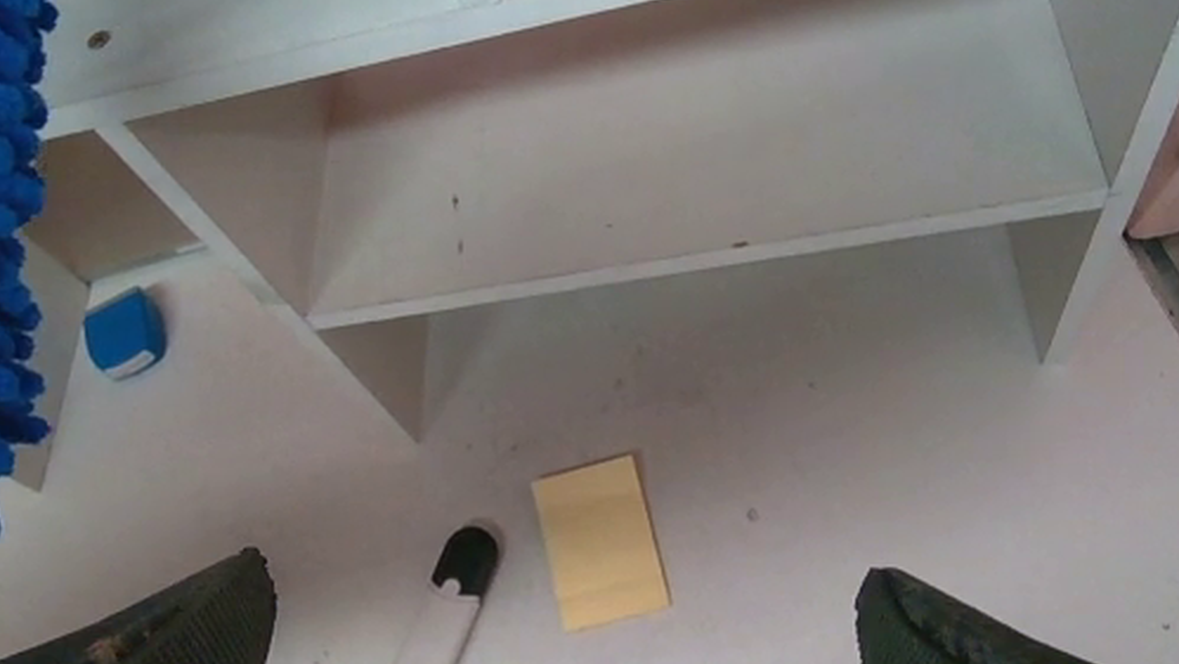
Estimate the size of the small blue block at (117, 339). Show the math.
True size ~ 4.6 cm
Edges: (91, 353), (161, 318)
Apparent size = sqrt((161 - 91)**2 + (353 - 318)**2) = 78 px
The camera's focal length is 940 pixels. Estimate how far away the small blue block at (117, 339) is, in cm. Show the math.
Distance = focal length * true size / apparent size = 940 * 4.6 / 78 = 55.4 cm
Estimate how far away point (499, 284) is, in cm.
37.4
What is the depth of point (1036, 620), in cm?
38.8
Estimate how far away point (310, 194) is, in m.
0.41
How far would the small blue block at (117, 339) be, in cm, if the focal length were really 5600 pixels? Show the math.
Distance = focal length * true size / apparent size = 5600 * 4.6 / 78 = 330.3 cm
